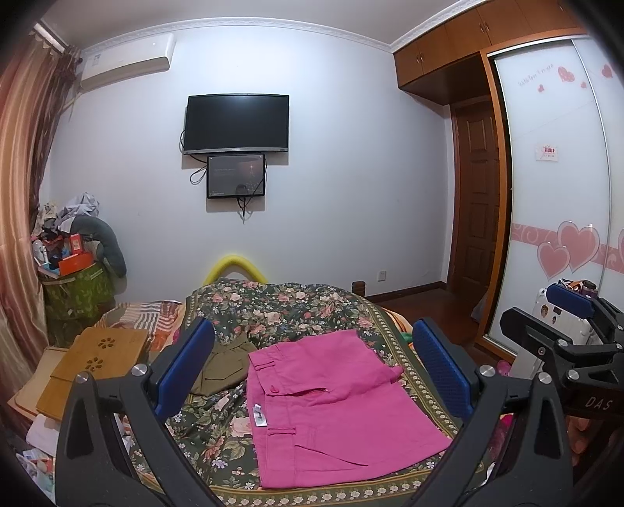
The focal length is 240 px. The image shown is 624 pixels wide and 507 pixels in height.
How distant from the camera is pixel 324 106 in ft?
5.429

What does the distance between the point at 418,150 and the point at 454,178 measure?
55.4cm

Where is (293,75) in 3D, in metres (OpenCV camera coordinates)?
(-0.163, -1.384, 1.513)

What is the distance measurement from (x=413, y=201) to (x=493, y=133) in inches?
43.65

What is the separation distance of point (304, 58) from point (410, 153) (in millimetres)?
1298

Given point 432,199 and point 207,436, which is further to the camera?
point 432,199

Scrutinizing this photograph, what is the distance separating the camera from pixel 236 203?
5.295 ft

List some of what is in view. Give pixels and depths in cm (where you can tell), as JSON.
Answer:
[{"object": "wooden lap tray", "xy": [98, 363]}, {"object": "cluttered green bin", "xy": [78, 289]}, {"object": "floral bedspread", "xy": [281, 308], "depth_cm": 88.1}, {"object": "olive garment", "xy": [226, 363], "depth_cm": 59.8}]

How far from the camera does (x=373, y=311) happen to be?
0.807m

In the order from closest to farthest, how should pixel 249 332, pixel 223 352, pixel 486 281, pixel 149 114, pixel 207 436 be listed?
pixel 207 436 < pixel 223 352 < pixel 249 332 < pixel 149 114 < pixel 486 281

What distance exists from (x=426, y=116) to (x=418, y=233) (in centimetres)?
123.7

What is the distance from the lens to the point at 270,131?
1.508m

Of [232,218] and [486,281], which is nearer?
[232,218]

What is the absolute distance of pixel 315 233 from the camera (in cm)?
185.6

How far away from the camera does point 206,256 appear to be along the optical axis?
1611 millimetres

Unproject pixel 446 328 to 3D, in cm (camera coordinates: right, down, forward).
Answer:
(108.6, 63.1, 166.9)

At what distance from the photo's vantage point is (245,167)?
1.506 meters

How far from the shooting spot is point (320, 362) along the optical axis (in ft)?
1.785
